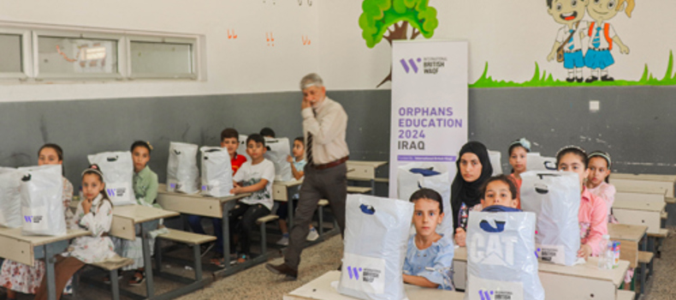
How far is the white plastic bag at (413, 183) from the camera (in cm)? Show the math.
Edge pixels: (438, 162), (438, 232)
True span ≈ 36.5 cm
Span in the image = 232 - 162 = 70 px
Focal length ≈ 600 px
Distance from the camera = focal length × true span / span in the image = 600 × 36.5 / 70 = 312.9 cm
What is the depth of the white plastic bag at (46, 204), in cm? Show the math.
Edge pixels: (42, 165), (44, 235)
True span ≈ 39.1 cm
Span in the image = √((44 - 42)² + (235 - 165)²) = 70 px
Distance from the camera = focal length × true span / span in the image = 600 × 39.1 / 70 = 335.1 cm
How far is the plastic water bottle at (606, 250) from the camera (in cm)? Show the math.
Edge pixels: (608, 234), (605, 269)
True span ≈ 14.5 cm
Span in the image = √((608 - 605)² + (269 - 234)²) = 35 px
Distance from the camera = focal length × true span / span in the image = 600 × 14.5 / 35 = 248.6 cm
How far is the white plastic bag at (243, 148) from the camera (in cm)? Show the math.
Edge pixels: (244, 134), (246, 160)
True span ≈ 24.8 cm
Span in the image = √((246 - 244)² + (160 - 134)²) = 26 px
Distance from the camera = focal length × true span / span in the image = 600 × 24.8 / 26 = 572.3 cm
